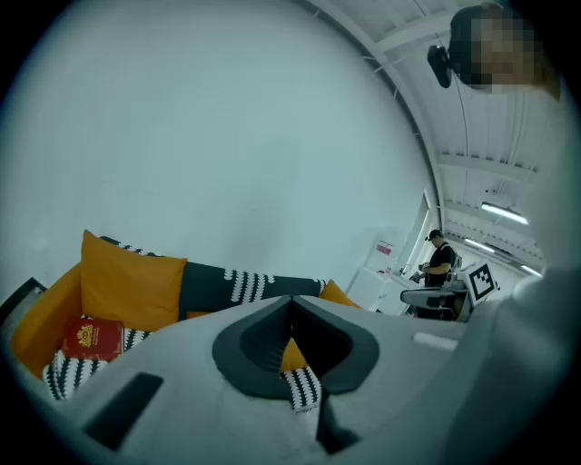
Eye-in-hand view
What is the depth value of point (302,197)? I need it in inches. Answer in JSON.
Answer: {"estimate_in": 32.3}
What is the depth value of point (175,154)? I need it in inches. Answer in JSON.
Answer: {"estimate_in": 17.7}
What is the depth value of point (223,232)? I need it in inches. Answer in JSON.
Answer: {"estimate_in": 26.2}
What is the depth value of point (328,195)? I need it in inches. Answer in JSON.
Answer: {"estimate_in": 35.4}
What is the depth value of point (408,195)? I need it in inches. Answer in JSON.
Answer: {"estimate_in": 57.0}
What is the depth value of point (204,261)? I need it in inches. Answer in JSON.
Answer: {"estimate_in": 25.6}
